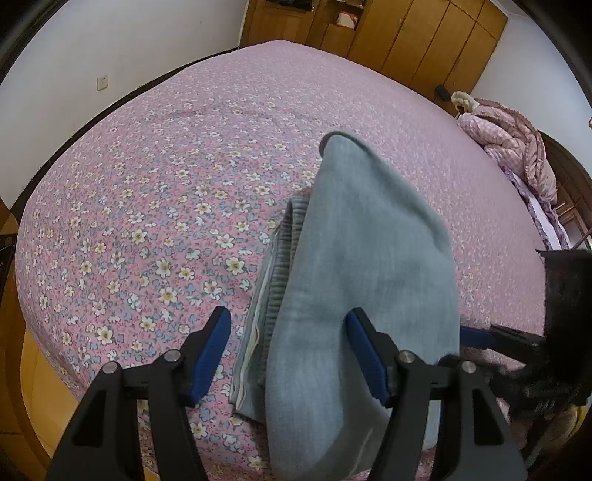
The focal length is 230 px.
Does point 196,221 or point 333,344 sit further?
point 196,221

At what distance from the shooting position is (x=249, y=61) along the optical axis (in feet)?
1.451

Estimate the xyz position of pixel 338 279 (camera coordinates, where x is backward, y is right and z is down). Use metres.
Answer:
(-0.116, 0.027, 0.014)

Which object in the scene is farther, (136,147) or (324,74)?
(324,74)

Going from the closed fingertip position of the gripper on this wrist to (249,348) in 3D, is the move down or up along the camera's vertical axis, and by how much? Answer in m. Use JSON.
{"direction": "down", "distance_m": 0.021}

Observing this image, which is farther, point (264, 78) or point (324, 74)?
point (324, 74)

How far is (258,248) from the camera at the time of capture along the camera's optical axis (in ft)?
0.510

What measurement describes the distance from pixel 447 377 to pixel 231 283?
128mm

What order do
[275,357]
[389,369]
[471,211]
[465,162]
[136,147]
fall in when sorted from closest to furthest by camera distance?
[389,369], [275,357], [136,147], [471,211], [465,162]

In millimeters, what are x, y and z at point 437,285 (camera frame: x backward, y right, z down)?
(-140, 112, 25)

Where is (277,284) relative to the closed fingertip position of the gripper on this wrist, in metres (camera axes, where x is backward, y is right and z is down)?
(-0.008, -0.005, -0.015)

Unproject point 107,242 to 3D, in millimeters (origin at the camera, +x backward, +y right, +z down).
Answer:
(-126, -129, -7)

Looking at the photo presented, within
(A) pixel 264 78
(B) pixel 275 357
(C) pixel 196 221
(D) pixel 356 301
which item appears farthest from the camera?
(A) pixel 264 78

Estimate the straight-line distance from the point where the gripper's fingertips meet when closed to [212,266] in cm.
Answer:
5.5

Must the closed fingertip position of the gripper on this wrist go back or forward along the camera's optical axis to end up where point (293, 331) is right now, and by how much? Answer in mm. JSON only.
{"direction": "back", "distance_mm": 30}

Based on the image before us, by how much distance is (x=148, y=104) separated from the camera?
0.232 metres

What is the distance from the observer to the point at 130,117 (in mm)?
208

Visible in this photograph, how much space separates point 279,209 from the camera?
0.576ft

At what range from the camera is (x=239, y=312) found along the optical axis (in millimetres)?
133

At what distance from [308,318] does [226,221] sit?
94 mm

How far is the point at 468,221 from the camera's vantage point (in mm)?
266

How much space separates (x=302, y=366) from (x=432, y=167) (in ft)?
1.294

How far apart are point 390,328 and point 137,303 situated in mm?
156

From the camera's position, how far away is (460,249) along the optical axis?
220 millimetres

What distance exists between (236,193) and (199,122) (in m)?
0.131

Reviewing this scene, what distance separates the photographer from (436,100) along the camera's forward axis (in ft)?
6.148

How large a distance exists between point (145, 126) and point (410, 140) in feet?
1.457
